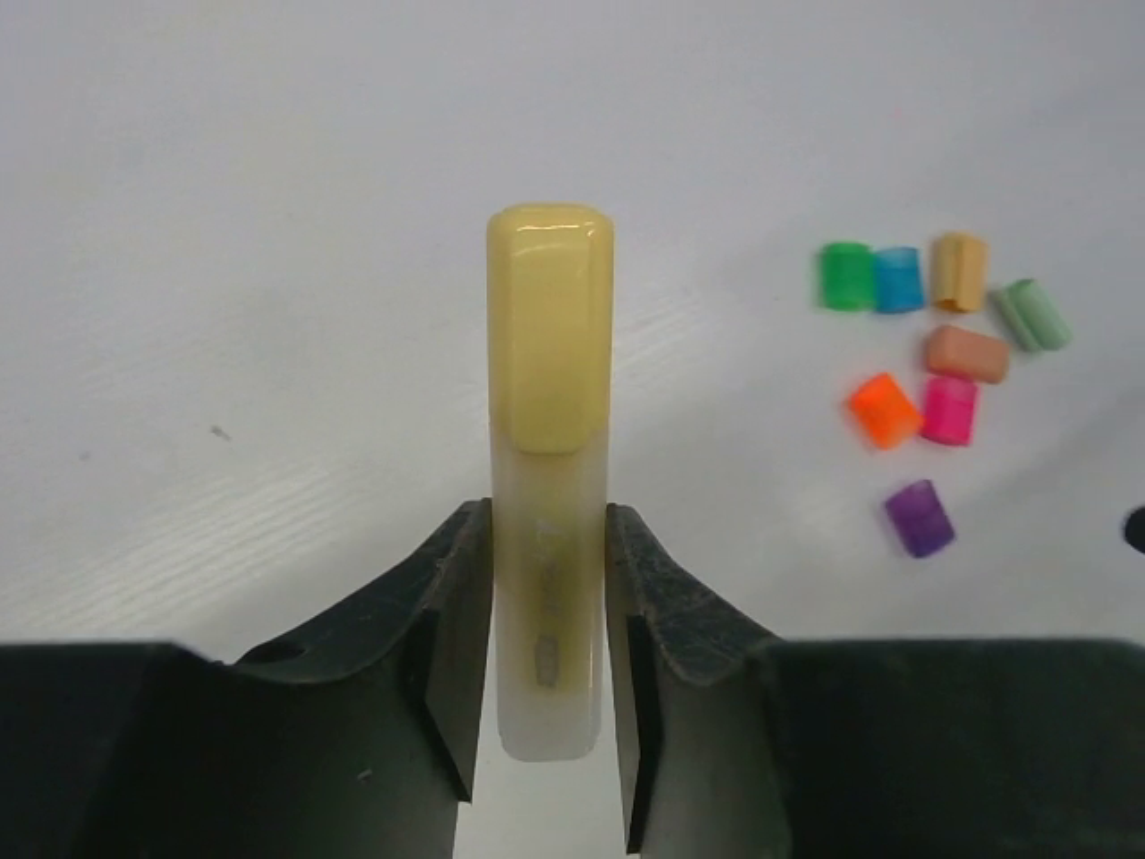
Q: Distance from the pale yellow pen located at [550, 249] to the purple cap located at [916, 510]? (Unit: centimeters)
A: Looks like 27.5 cm.
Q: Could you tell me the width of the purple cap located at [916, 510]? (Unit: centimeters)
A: Around 2.5 cm, I'd say.
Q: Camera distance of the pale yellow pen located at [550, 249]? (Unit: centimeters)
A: Maybe 12.6 cm.
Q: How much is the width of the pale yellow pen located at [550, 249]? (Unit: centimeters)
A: Roughly 2.2 cm.
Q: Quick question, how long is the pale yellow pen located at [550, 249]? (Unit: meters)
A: 0.117 m.
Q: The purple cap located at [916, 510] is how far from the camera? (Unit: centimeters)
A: 33.3 cm from the camera.
